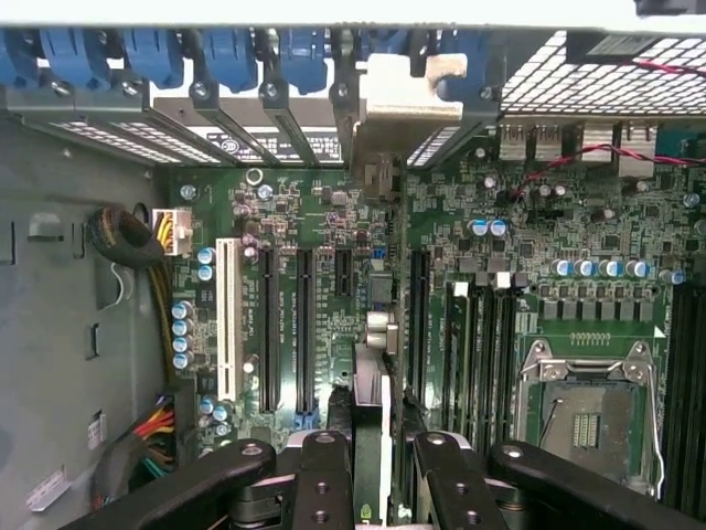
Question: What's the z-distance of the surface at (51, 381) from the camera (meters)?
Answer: 0.157 metres

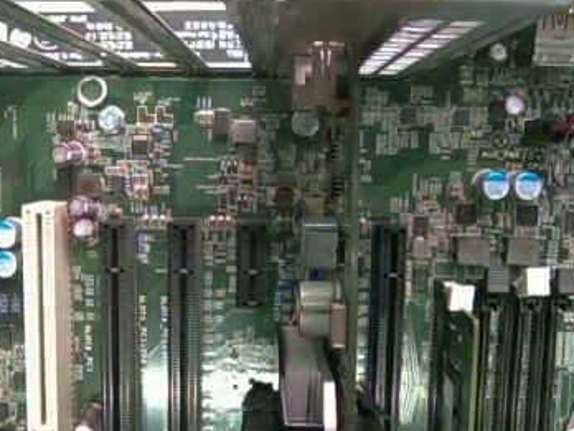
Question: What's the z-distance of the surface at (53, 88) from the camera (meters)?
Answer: 0.193 metres

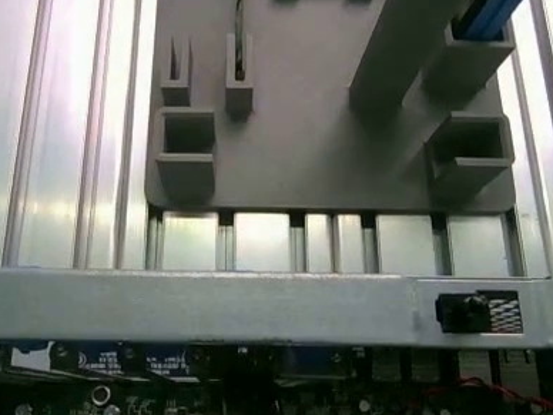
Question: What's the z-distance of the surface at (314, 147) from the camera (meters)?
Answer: 0.327 metres

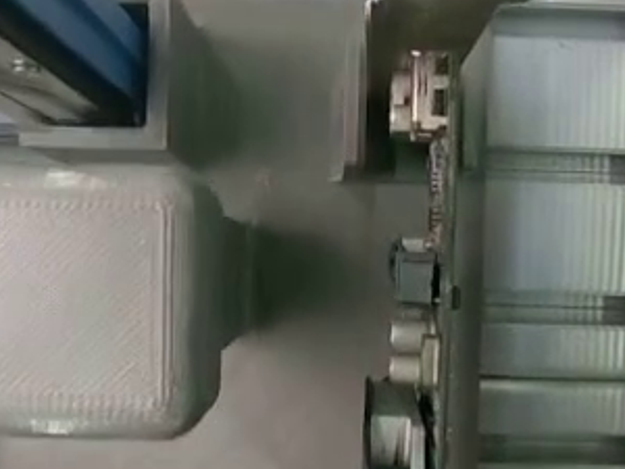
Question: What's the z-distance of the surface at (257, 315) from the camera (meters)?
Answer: 0.224 metres

